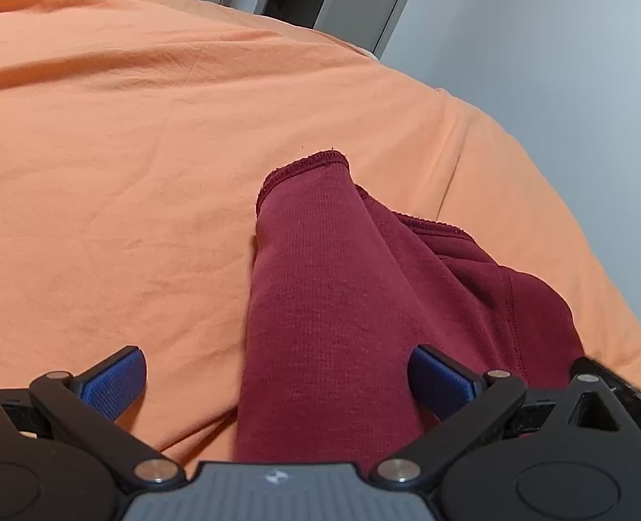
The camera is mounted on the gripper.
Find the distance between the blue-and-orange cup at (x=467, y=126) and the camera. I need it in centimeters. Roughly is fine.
No blue-and-orange cup in view

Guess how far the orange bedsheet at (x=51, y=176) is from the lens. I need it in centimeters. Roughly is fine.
21

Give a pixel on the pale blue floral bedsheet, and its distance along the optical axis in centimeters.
Can't see any pale blue floral bedsheet

